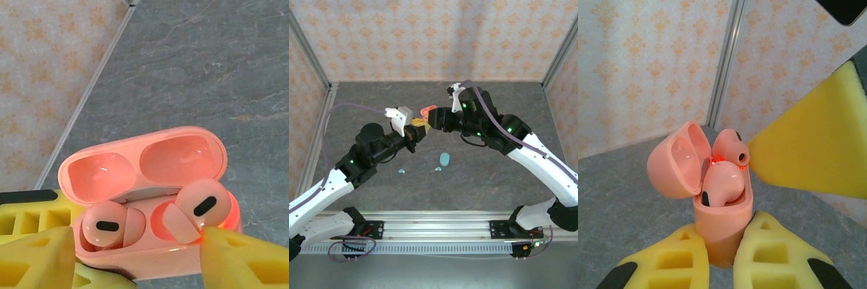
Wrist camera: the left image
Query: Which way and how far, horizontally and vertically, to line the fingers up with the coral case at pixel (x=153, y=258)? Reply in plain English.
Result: Slide 0.2 inches to the right and 0.5 inches down.
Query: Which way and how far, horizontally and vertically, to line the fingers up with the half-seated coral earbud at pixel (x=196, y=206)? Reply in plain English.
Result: Slide 0.7 inches to the right and 0.2 inches up.
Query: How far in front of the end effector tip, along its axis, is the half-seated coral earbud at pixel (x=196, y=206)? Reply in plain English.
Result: The half-seated coral earbud at pixel (x=196, y=206) is 0.3 inches ahead.
